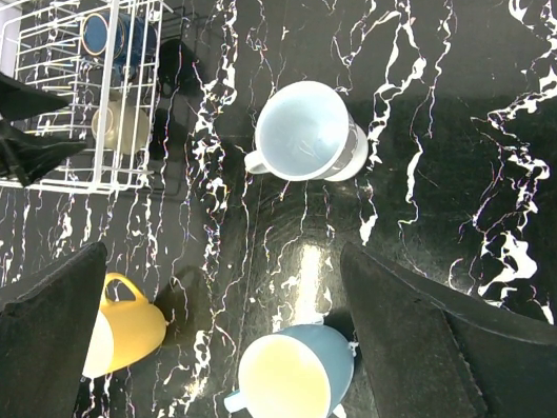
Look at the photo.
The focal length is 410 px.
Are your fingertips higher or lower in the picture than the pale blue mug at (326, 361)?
higher

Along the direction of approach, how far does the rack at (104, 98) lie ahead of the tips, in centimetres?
31 cm

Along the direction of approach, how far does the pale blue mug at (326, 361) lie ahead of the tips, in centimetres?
3 cm

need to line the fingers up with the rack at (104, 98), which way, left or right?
left

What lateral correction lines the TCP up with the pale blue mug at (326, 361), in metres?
0.08 m to the right

